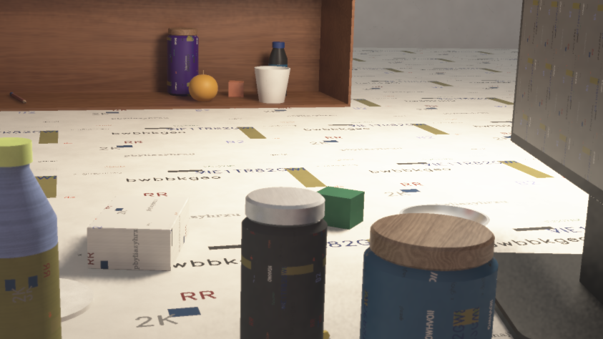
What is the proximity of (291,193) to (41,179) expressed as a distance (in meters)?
0.629

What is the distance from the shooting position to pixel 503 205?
1.046 metres

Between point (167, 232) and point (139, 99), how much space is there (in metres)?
1.100

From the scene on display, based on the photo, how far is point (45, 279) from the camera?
0.522 m

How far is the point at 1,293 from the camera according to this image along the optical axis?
1.667 feet

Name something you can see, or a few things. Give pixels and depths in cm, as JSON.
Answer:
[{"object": "block", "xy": [342, 207], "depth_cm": 92.1}, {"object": "jar", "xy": [428, 284], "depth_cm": 49.4}]

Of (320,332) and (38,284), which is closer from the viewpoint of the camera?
(38,284)

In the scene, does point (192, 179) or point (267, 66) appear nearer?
point (192, 179)

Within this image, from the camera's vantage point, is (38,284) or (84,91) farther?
(84,91)

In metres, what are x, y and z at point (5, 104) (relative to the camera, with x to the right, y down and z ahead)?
(-0.613, -0.135, 1.704)

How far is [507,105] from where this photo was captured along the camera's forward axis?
1.948 m

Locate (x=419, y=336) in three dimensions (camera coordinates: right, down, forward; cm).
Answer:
(7.2, 10.2, 50.3)

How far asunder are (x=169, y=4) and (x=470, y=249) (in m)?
1.536

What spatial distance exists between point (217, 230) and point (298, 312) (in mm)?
356

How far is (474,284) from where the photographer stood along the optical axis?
50.0 centimetres

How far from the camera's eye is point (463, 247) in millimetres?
496

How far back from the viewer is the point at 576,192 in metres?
1.128

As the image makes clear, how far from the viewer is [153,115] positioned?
5.425 ft
